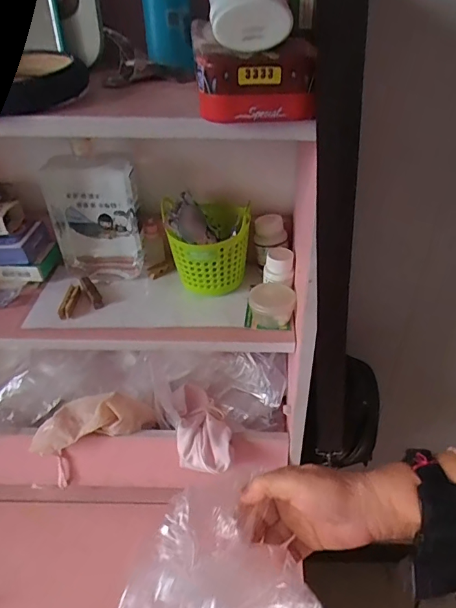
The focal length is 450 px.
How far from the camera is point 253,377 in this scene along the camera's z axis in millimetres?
632

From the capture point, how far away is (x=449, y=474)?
347mm

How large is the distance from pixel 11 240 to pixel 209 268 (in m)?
0.259

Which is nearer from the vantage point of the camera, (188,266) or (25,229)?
(188,266)

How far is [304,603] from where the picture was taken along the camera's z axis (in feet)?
1.021

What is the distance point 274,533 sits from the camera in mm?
404

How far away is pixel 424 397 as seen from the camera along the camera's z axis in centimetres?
90.8

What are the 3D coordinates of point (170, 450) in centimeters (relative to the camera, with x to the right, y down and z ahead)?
(-7.6, 19.5, 58.8)

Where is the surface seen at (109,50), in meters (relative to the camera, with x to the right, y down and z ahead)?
(-0.113, -0.242, 0.452)

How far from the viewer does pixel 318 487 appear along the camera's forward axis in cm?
35.5

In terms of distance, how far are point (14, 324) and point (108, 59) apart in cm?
31.3

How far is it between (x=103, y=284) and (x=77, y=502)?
1.049 ft

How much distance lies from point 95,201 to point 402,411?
747 millimetres

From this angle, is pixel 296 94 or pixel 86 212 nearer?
pixel 296 94

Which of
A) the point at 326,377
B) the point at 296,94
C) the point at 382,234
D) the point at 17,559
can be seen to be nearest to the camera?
the point at 296,94

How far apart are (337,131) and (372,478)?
27.8 cm

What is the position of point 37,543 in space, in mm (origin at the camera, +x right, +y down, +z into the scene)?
(-258, 325, 606)

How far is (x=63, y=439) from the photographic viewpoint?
0.577 metres

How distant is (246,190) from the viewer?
23.76 inches

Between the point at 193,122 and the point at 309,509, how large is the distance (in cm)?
31.7

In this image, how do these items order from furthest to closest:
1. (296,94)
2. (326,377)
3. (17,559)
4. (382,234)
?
(382,234) > (17,559) > (326,377) > (296,94)

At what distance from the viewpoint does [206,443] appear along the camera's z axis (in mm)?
567

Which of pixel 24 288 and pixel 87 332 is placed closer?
pixel 87 332
